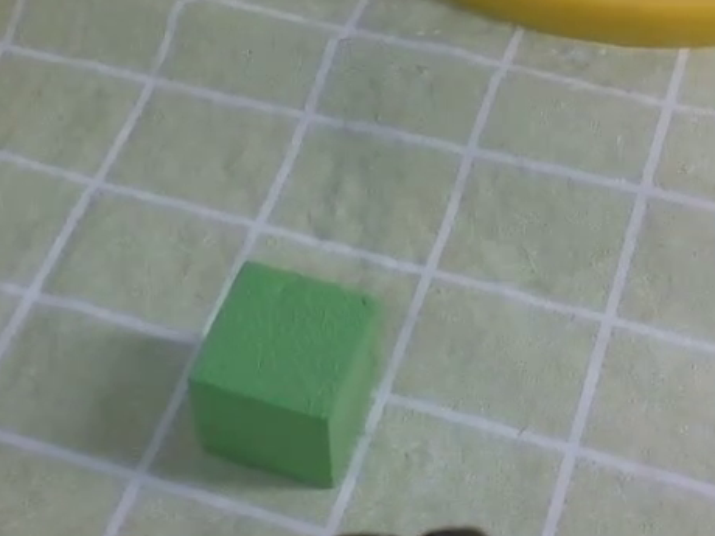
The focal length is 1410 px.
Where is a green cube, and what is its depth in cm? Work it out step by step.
Location: (285, 375)
Edge pixels: (256, 468), (313, 278)
Apparent size = sqrt((313 - 256)^2 + (468 - 278)^2) = 198 px
Real size: about 4.8 cm
Depth = focal length * real size / apparent size = 1410 * 4.8 / 198 = 34.2 cm
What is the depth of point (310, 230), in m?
0.386
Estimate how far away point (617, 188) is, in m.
0.395
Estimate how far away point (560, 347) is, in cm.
36.4
